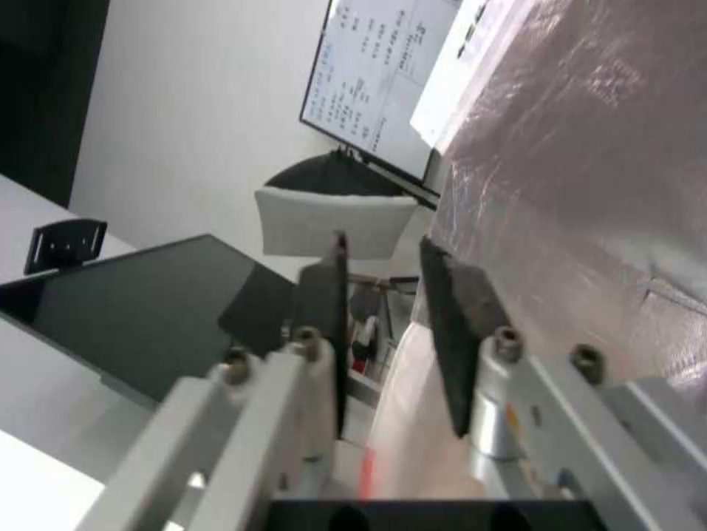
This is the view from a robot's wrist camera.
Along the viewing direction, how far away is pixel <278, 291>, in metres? 1.48 m
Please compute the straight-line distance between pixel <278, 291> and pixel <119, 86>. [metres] 2.45 m
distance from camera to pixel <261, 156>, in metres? 2.92 m
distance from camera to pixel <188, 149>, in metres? 2.95 m
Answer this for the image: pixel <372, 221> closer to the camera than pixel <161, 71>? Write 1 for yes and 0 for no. 1
